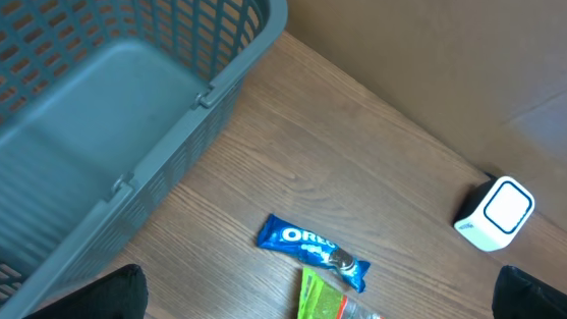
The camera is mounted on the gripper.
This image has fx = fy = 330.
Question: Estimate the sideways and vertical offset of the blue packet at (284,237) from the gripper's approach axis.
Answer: 50 mm left, then 253 mm down

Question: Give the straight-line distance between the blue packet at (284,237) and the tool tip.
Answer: 430 mm

